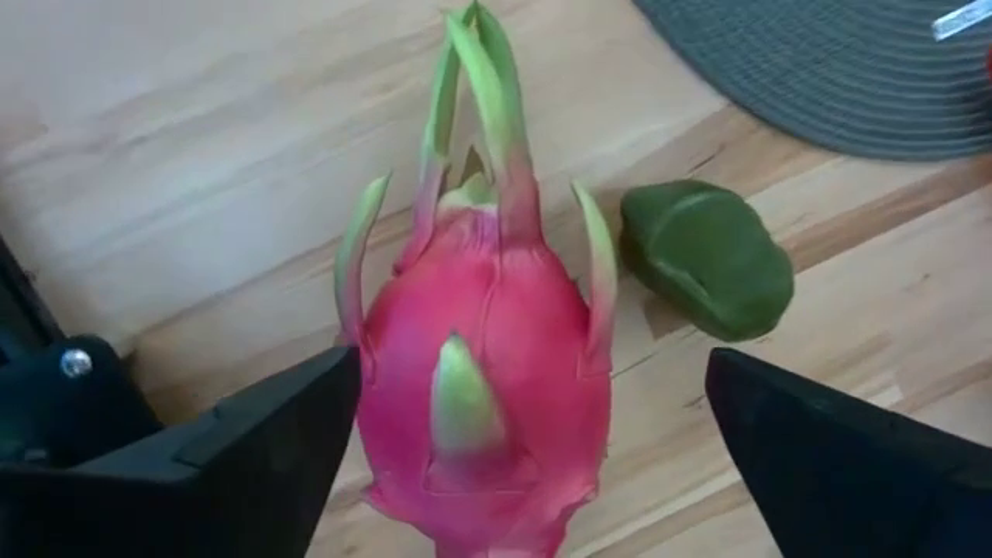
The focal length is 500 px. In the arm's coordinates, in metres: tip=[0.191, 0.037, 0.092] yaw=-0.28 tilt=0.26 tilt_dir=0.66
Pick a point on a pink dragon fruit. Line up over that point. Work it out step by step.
Pink dragon fruit: at (481, 335)
Spot straight below the gripper: (520, 338)
Offset right in the image ≈ -0.011 m
Offset up in the image ≈ 0.001 m
Image right, in the arm's axes = (cos(yaw), sin(yaw)) = (cos(-0.28), sin(-0.28)) = (0.961, -0.276)
Image up, in the arm's axes = (-sin(yaw), cos(yaw)) = (0.276, 0.961)
Move = offset right × image right + offset up × image up = -0.011 × (0.961, -0.276) + 0.001 × (0.276, 0.961) = (-0.010, 0.004) m
Goal = tip + move = (0.191, 0.037) + (-0.010, 0.004) = (0.181, 0.041) m
Length of the move = √((-0.010)² + 0.004²) = 0.011 m
Lined up to begin with (within 0.02 m)? 0.011 < 0.02, so yes
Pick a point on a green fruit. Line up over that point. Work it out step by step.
Green fruit: at (701, 253)
Spot straight below the gripper: (520, 338)
Offset right in the image ≈ 0.077 m
Offset up in the image ≈ 0.019 m
Image right, in the arm's axes = (cos(yaw), sin(yaw)) = (cos(-0.28), sin(-0.28)) = (0.961, -0.276)
Image up, in the arm's axes = (-sin(yaw), cos(yaw)) = (0.276, 0.961)
Move = offset right × image right + offset up × image up = 0.077 × (0.961, -0.276) + 0.019 × (0.276, 0.961) = (0.079, -0.003) m
Goal = tip + move = (0.191, 0.037) + (0.079, -0.003) = (0.270, 0.034) m
Length of the move = √(0.079² + (-0.003)²) = 0.079 m
Lined up to begin with (within 0.02 m)? 0.079 ≥ 0.02, so no
